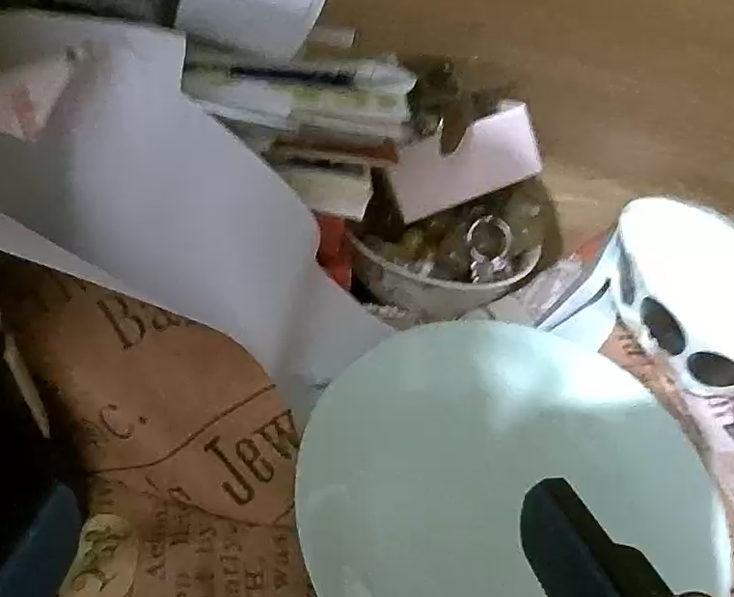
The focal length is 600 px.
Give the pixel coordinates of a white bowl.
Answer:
(717, 295)

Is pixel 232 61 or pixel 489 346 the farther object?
pixel 489 346

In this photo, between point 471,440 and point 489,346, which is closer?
point 471,440

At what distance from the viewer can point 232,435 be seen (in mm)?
186

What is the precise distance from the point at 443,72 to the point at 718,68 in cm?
19.9

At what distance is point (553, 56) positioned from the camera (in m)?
0.300

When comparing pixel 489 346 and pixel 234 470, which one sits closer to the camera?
pixel 234 470

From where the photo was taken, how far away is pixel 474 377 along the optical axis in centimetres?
25.9

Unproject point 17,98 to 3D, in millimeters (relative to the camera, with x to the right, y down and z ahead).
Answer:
(-83, -50, 119)

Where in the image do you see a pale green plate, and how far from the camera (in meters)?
(474, 508), 0.218 meters

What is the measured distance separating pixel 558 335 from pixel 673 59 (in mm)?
184

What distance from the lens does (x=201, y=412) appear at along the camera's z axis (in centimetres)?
18.1

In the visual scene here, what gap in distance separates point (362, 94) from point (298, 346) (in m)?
0.094

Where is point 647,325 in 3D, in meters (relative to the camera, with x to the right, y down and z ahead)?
(0.148, 0.013, 0.286)

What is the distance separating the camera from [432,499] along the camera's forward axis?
218mm

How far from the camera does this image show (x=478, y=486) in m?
0.226

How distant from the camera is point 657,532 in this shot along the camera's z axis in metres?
0.219

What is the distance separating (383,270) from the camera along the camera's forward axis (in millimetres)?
261
